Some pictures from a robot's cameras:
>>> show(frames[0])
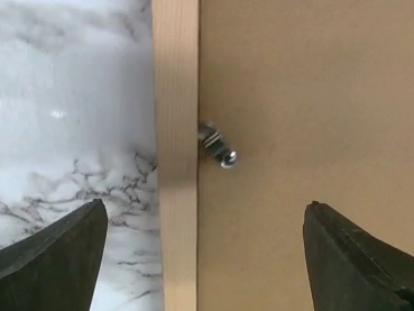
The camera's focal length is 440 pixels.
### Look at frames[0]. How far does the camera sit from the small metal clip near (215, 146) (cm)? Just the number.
17.8

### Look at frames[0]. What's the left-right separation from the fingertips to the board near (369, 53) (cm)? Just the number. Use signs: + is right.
6.3

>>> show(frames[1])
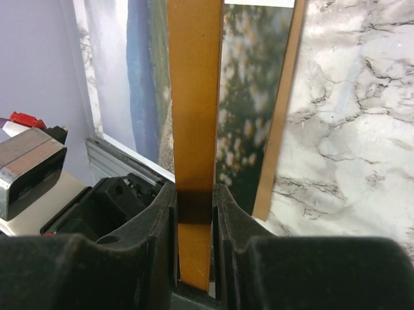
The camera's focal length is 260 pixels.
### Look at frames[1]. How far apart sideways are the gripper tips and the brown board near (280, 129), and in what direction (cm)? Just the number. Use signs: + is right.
8.9

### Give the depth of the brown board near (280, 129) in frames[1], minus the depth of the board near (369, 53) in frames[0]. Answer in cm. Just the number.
11.6

